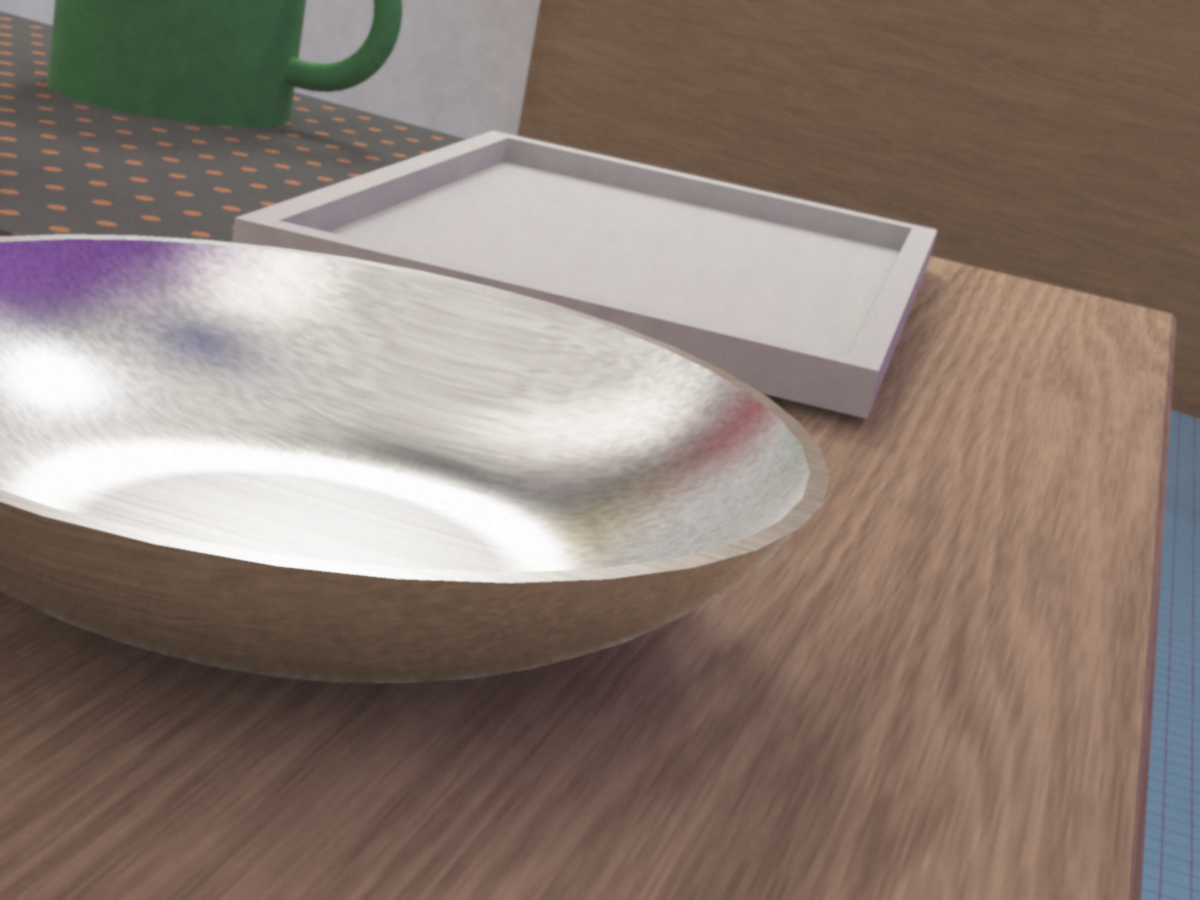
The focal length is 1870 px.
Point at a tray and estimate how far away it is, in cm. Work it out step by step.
Pixel: (637, 256)
Edge pixels: (331, 186), (904, 324)
Size in pixels = sqrt((904 - 331)^2 + (324 - 186)^2) = 589 px
True size ≈ 16.0 cm
Depth = focal length * true size / size in pixels = 1870 * 16.0 / 589 = 50.8 cm
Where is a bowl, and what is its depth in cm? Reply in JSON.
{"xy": [364, 463], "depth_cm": 32.8}
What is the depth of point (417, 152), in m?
0.653
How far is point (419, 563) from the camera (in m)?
0.291
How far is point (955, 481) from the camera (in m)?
0.402
